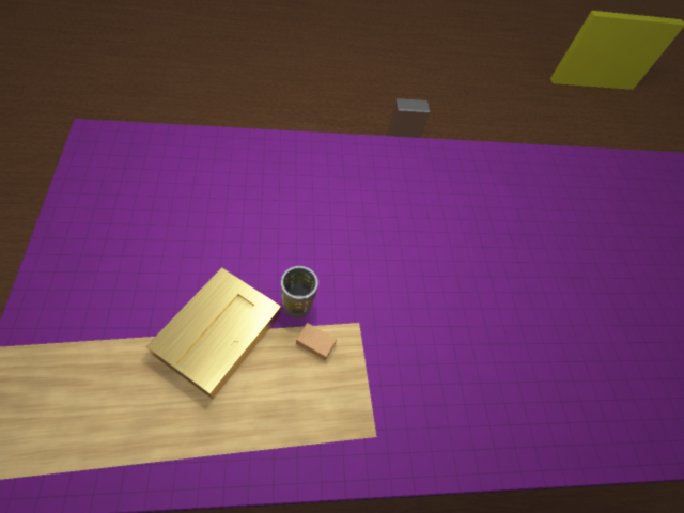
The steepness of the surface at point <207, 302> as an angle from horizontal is 0 degrees.
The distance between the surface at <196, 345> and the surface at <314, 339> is 199 millimeters.
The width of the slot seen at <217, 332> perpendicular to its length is 38 millimeters.
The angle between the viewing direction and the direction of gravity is 32 degrees.
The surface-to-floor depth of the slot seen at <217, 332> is 8 millimeters.
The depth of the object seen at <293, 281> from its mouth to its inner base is 92 millimeters.
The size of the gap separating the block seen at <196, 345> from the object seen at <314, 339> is 53 millimeters.
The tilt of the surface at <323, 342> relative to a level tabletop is 0 degrees.
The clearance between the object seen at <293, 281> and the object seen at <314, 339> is 18 millimeters.
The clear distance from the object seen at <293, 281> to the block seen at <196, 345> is 6 millimeters.
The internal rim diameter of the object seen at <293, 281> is 55 millimeters.
